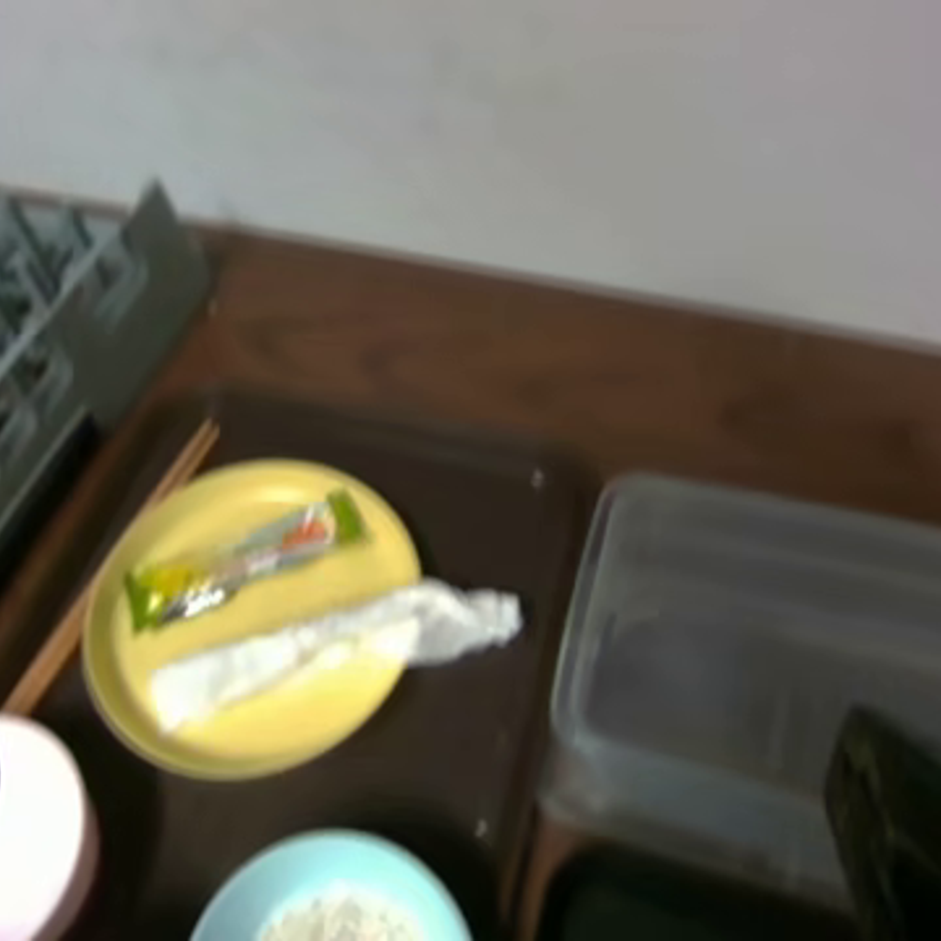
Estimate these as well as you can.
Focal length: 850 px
| gripper move toward the light blue bowl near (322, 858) | 36 mm to the left; 247 mm down; 201 mm forward. |
| the yellow plate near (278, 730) offset left or right of the gripper | 64 mm to the left. |
| the yellow plate forward distance from tips along the gripper's axis | 268 mm. |
